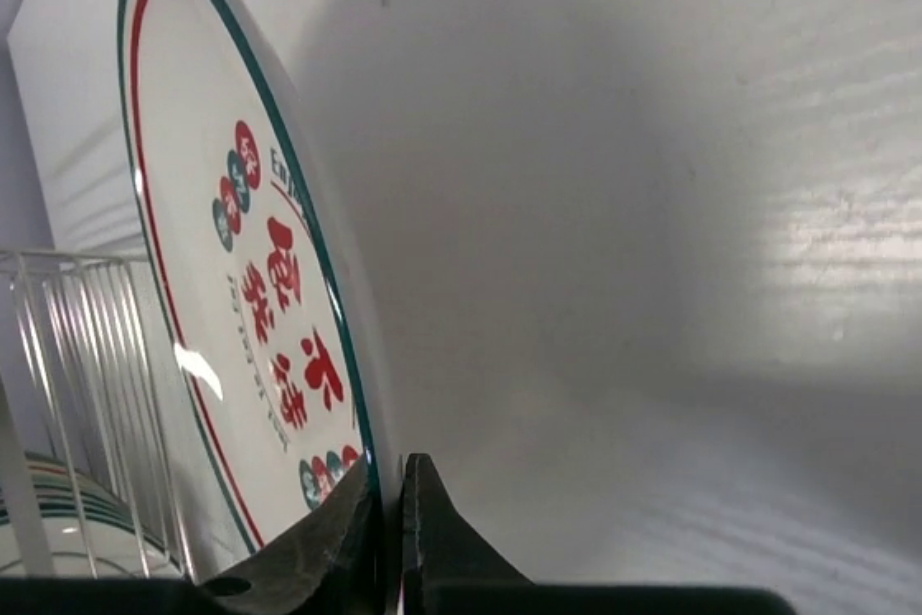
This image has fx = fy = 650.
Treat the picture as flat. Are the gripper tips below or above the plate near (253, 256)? below
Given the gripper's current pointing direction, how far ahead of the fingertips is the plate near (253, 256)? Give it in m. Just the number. 0.069
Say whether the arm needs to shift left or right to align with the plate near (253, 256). left
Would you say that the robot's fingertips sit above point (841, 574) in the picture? yes
